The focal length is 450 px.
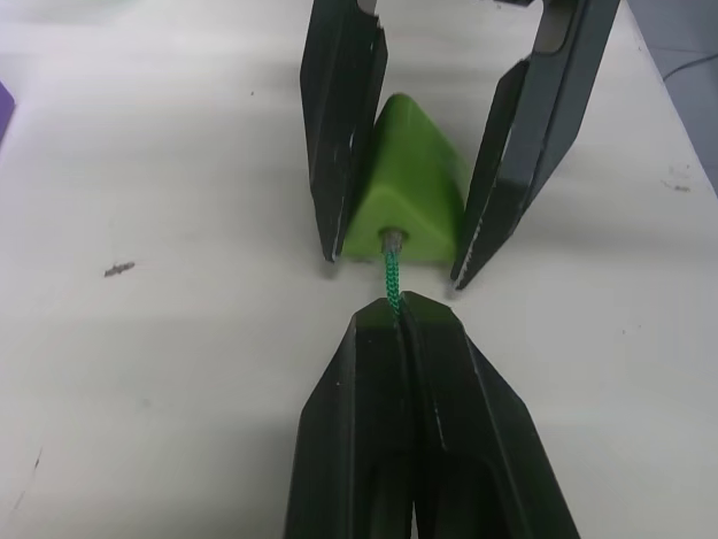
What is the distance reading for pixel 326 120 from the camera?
3.56 inches

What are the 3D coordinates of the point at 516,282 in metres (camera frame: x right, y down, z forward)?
(0.039, 0.003, 0.113)

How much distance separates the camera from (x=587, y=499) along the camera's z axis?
0.088m

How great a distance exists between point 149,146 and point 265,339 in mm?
74

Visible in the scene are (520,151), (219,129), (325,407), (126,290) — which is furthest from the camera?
(219,129)

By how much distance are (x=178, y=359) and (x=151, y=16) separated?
14.1cm

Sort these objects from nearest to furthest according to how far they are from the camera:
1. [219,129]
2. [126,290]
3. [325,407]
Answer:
[325,407] < [126,290] < [219,129]

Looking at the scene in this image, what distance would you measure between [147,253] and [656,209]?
0.456ft

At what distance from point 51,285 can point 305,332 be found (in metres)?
0.065

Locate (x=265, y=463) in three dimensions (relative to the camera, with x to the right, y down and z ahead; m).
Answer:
(-0.019, 0.039, 0.090)

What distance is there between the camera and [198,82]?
15.1cm

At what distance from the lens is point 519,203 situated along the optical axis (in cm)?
9.2

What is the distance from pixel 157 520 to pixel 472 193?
9.2cm

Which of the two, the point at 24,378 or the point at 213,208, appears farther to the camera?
the point at 213,208

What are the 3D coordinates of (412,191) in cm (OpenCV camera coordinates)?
(1.2, -1.7, 9.9)

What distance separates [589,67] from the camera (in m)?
0.087

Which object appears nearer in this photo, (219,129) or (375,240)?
(375,240)

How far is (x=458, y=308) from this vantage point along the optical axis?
10.9cm

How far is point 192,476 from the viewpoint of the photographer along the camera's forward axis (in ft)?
0.292

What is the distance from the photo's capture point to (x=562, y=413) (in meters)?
0.097

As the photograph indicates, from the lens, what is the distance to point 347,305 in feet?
0.356

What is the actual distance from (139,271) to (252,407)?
0.046 metres

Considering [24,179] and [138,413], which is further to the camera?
[24,179]
